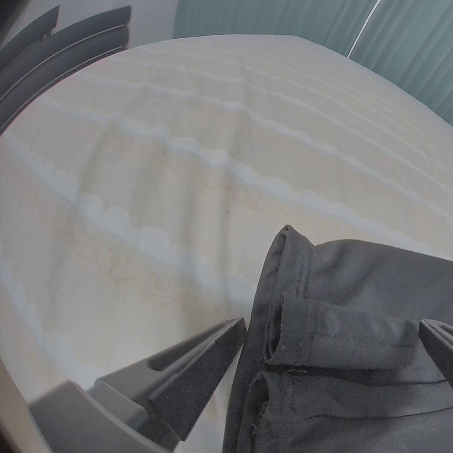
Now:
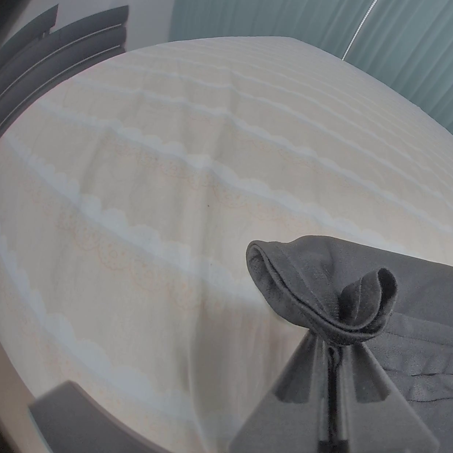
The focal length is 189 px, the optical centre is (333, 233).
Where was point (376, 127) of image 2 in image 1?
[391, 124]
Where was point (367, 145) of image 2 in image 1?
[385, 142]
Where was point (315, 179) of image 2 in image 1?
[339, 177]
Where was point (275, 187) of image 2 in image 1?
[299, 186]
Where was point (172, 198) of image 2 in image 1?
[184, 198]
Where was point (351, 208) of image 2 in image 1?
[378, 208]
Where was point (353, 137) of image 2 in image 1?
[370, 134]
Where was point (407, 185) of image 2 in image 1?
[427, 184]
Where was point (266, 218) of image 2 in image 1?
[293, 219]
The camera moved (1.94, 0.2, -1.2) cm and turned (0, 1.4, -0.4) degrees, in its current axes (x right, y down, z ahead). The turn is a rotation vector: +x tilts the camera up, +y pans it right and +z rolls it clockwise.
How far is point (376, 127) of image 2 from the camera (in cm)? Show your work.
Same point in image 1: (391, 124)
Lens distortion: too large to triangulate
Depth ≈ 34.6 cm
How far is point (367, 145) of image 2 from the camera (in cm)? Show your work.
Same point in image 1: (385, 142)
Lens distortion: too large to triangulate
Depth ≈ 27.6 cm
